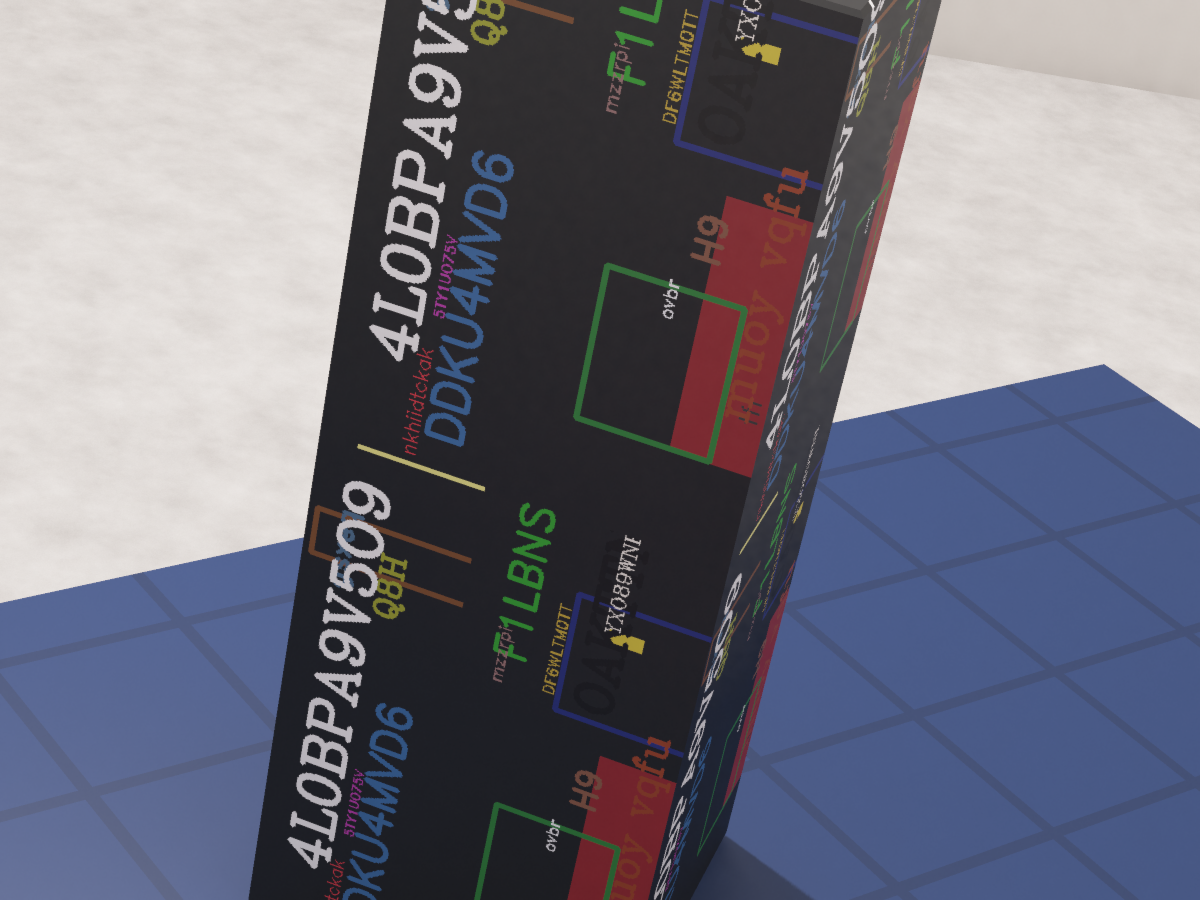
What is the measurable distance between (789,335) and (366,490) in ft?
0.247

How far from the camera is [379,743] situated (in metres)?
0.450

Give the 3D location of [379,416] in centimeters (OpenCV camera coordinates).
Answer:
(-3.4, -0.5, 42.3)

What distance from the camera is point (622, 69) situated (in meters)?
0.385

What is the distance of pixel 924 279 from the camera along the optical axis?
272.7 centimetres

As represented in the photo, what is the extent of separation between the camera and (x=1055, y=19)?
10.716 feet

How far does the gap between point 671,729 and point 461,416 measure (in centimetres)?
6.0

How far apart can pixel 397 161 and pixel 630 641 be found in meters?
0.083

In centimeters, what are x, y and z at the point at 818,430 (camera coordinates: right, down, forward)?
(3.7, -0.3, 46.1)

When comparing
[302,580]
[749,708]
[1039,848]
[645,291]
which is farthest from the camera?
[1039,848]

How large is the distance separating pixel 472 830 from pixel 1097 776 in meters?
0.163

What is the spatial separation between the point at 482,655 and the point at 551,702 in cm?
1.3

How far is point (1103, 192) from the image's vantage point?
9.873 feet

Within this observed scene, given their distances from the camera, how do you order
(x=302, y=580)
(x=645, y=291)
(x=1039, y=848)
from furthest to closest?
(x=1039, y=848)
(x=302, y=580)
(x=645, y=291)

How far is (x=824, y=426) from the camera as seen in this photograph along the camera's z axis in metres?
0.466

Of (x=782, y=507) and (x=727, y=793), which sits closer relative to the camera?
(x=782, y=507)

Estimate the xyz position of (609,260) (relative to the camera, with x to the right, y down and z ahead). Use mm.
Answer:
(1, -27, 399)

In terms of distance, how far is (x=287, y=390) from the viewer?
2.301 m

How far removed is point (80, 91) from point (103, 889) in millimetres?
2354

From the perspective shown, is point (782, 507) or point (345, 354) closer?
point (345, 354)

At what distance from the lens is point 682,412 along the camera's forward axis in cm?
40.5

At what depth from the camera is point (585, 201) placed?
39.6cm

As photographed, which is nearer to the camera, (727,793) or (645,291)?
(645,291)
